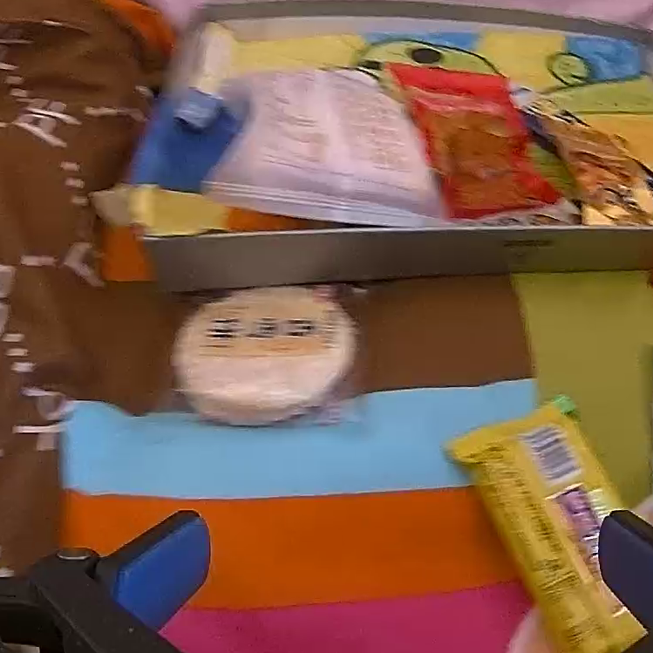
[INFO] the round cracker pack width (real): 7.7 centimetres.
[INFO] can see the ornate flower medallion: No.
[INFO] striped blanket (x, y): (310, 547)
